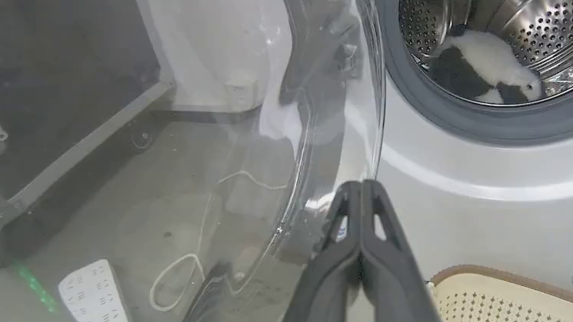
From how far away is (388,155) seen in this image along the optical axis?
0.506 meters

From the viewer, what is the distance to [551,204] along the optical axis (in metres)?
0.445

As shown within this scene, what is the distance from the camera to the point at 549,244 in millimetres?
485

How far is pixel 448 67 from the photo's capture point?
604 mm

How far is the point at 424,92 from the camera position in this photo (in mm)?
449

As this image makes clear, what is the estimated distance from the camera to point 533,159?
1.436 ft

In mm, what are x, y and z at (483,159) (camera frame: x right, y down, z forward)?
(262, -2, 466)

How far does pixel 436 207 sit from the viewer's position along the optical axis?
20.42 inches

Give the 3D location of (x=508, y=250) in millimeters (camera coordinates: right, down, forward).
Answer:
(335, 137, 517)

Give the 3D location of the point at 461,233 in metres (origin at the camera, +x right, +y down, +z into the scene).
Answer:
(0.261, 0.111, 0.531)

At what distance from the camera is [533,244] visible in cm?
49.4

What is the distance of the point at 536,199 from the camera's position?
0.451 metres
